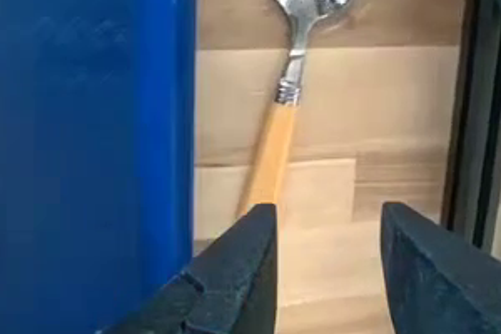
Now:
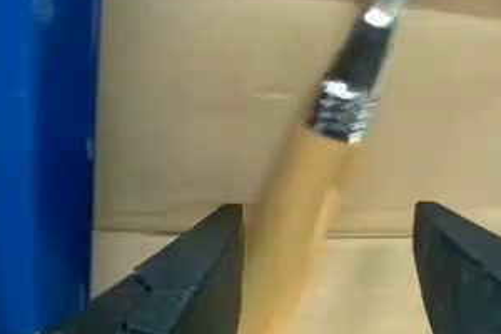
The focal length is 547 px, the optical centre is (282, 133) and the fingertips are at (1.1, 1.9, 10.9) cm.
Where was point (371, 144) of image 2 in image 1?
[303, 108]
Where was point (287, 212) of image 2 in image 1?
[268, 146]
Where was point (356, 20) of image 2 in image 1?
[288, 55]
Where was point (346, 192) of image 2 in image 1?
[295, 134]
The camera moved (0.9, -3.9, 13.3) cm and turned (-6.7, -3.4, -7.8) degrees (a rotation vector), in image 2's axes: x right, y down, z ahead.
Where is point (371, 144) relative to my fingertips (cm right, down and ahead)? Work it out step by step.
In image 1: (303, 108)
Lens distortion: small
Without the rotation = (303, 108) rotated by (6.7, 3.4, 7.8) degrees = (344, 49)
Parallax in y = 49 − 144 = -95 px
Pixels from centre = 49 − 133 = -84 px
Depth = (focal length × move down − pixels from centre × move ahead) / parallax = (547 × (-3.9) − (-84) × 13.3) / (-95) = (-2133.3 − (-1117.2)) / (-95) = -1016.1 / (-95) = 10.7 cm
Right of the camera = (x − centre x) × depth / focal length = (371 − 282) × 10.7 / 547 = 1.7 cm
Down from the camera = (y − centre y) × depth / focal length = (144 − 133) × 10.7 / 547 = 0.2 cm
From the fingertips = (right, down, depth) − fingertips = (1.7, 0.2, 10.7) − (1.1, 1.9, 10.9) = (0.6, -1.7, -0.2) cm
Between the fingers? maybe
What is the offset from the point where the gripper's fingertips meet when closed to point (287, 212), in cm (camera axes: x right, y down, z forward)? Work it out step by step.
In image 1: (268, 146)
Lens distortion: small
Without the rotation = (268, 146) rotated by (6.7, 3.4, 7.8) degrees = (303, 82)
Parallax in y = 82 − 212 = -130 px
Pixels from centre = 82 − 133 = -51 px
Depth = (focal length × move down − pixels from centre × move ahead) / parallax = (547 × (-3.9) − (-51) × 13.3) / (-130) = (-2133.3 − (-678.3)) / (-130) = -1455 / (-130) = 11.2 cm
Right of the camera = (x − centre x) × depth / focal length = (287 − 282) × 11.2 / 547 = 0.1 cm
Down from the camera = (y − centre y) × depth / focal length = (212 − 133) × 11.2 / 547 = 1.6 cm
From the fingertips = (right, down, depth) − fingertips = (0.1, 1.6, 11.2) − (1.1, 1.9, 10.9) = (-1.0, -0.3, 0.3) cm
Between the fingers? yes
